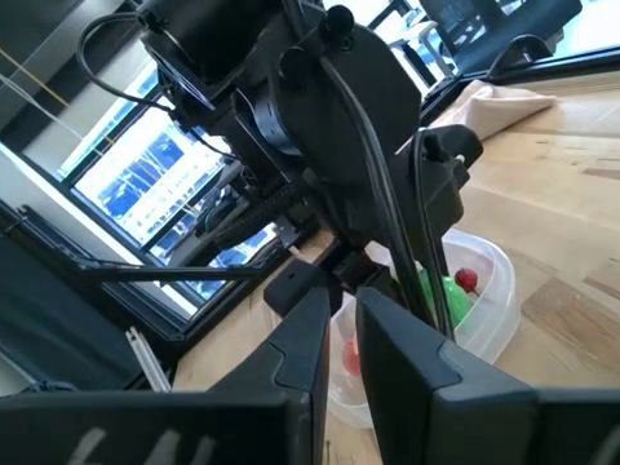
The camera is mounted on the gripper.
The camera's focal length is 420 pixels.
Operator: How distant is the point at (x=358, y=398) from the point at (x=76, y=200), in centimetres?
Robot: Around 346.7 centimetres, point to point.
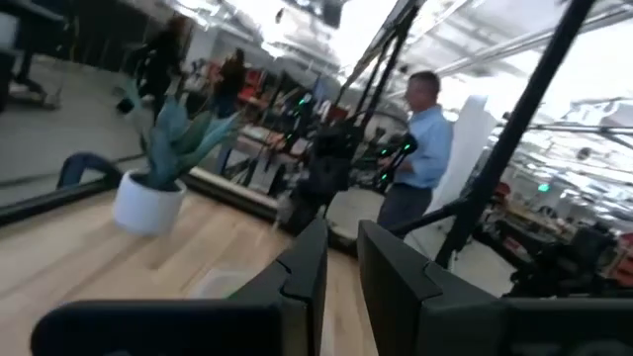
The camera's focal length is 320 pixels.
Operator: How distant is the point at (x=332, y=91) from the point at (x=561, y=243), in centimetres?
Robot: Around 316.9 centimetres, point to point.
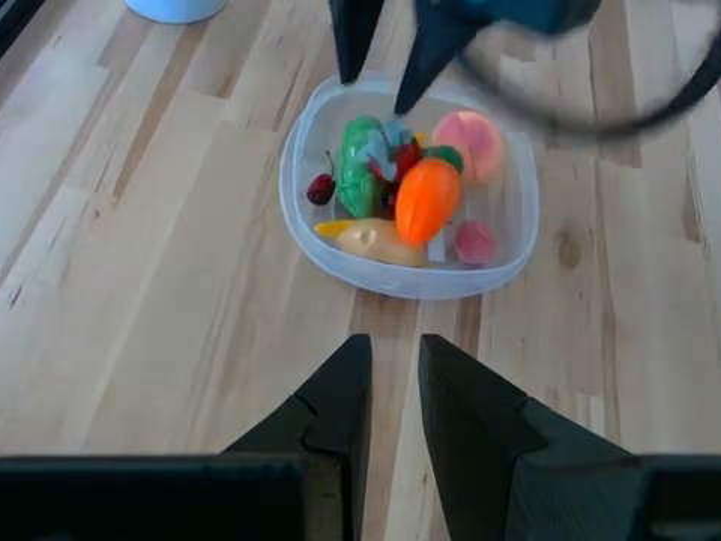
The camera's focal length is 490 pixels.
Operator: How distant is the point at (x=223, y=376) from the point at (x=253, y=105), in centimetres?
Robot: Around 22.1 centimetres, point to point.
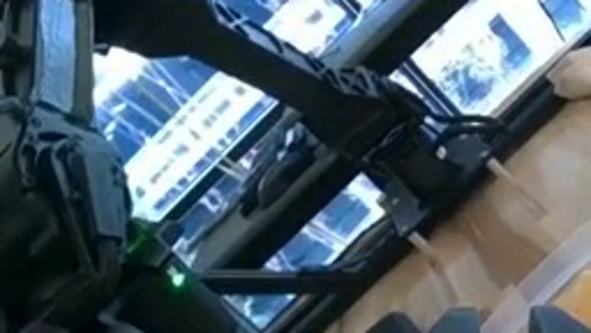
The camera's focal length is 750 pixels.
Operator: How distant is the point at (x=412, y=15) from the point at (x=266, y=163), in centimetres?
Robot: Around 36.0 centimetres, point to point.
